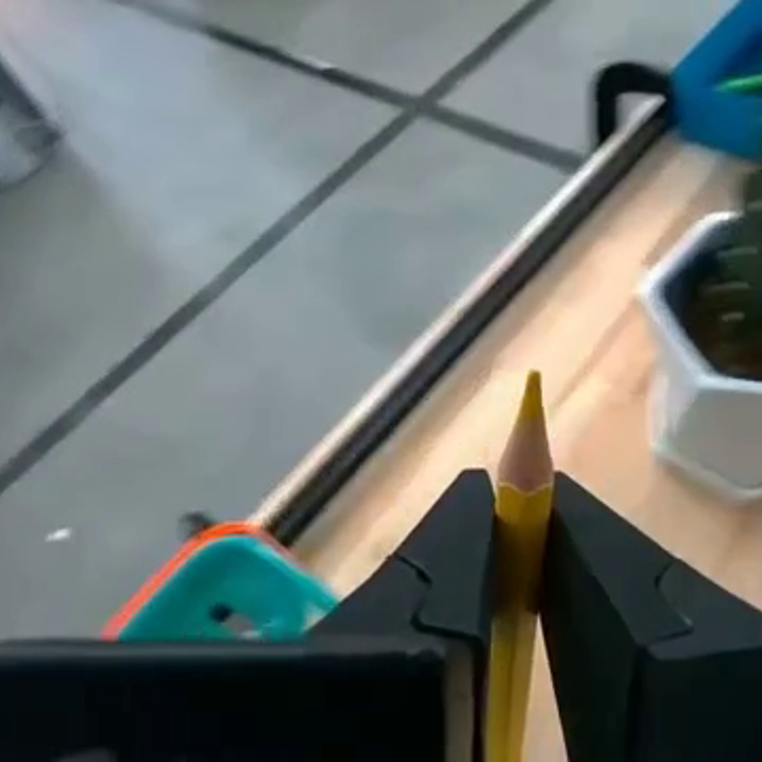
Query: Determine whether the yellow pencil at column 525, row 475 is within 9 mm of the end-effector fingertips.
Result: No
